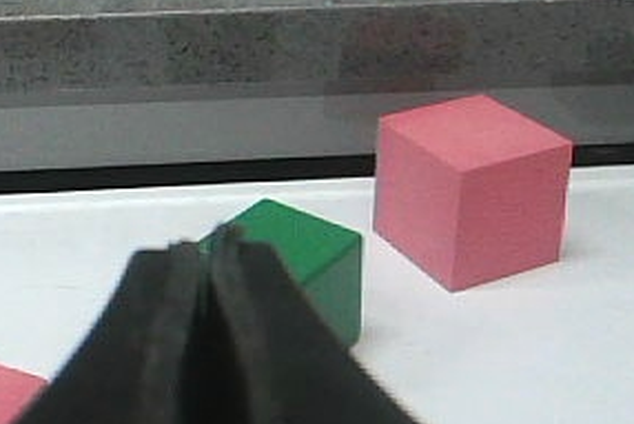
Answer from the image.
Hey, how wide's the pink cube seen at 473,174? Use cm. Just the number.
8.2
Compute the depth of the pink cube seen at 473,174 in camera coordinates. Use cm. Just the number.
45.0
